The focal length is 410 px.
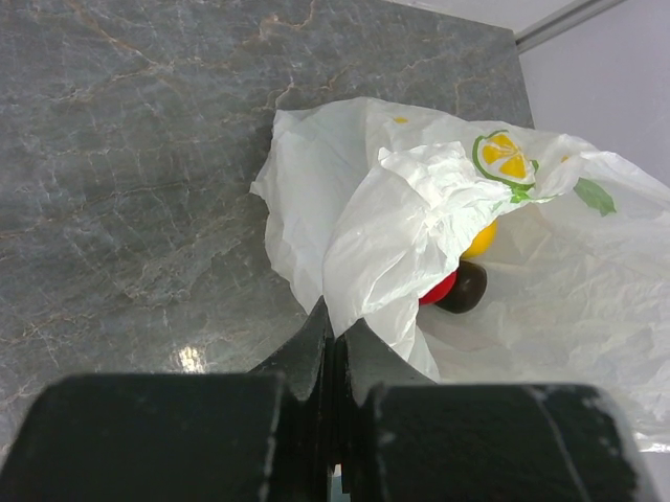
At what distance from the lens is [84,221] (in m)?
0.281

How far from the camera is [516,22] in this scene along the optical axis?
662mm

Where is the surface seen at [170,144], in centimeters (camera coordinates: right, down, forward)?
(-13.5, -8.5, 32.2)

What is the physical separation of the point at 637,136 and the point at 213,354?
0.691m

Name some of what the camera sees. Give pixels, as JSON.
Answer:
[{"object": "bag handle", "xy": [366, 260]}, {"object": "yellow fruit", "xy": [482, 240]}]

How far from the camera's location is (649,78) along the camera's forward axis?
0.605 meters

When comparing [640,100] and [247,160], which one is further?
[640,100]

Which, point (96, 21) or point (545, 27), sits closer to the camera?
point (96, 21)

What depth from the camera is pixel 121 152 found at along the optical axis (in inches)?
11.80

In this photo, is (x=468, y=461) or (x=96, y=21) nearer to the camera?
(x=468, y=461)

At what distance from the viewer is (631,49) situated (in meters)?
0.612

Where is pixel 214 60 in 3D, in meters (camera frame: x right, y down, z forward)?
(-0.110, -0.166, 0.351)

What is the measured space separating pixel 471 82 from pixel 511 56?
0.145 meters

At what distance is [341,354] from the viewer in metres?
0.094

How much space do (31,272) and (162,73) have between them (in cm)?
17.7

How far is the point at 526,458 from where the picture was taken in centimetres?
3.0

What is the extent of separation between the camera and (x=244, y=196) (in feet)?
1.168

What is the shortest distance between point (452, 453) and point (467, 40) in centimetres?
67.8
